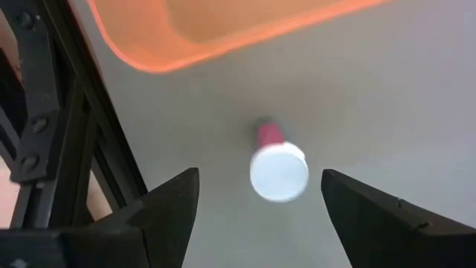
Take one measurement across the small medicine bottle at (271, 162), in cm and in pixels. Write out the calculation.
Real size ~ 2.5 cm
Edges: (251, 162), (306, 162)
Apparent size = 306 - 251 = 55 px
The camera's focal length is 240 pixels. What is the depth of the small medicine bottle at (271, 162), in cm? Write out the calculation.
Distance = focal length * real size / apparent size = 240 * 2.5 / 55 = 10.9 cm
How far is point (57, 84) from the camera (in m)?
0.127
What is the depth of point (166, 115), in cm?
17.0
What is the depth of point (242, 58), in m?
0.154
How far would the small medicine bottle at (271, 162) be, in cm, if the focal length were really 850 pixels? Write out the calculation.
Distance = focal length * real size / apparent size = 850 * 2.5 / 55 = 38.6 cm
